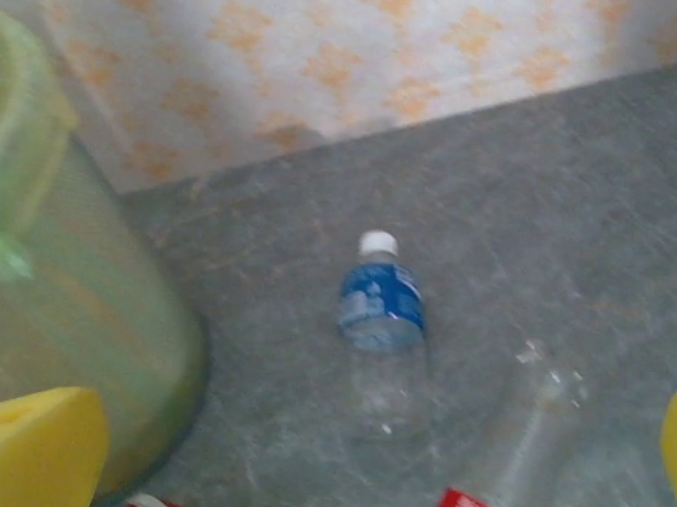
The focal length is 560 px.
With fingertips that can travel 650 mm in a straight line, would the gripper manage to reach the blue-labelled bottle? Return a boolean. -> true
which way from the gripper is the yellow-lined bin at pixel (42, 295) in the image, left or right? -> left
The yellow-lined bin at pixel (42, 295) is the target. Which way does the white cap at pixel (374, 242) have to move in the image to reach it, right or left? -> left
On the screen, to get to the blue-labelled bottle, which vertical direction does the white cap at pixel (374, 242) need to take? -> down
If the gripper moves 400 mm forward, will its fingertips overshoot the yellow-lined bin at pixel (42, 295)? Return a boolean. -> true
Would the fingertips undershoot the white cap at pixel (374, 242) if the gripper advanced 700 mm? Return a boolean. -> false
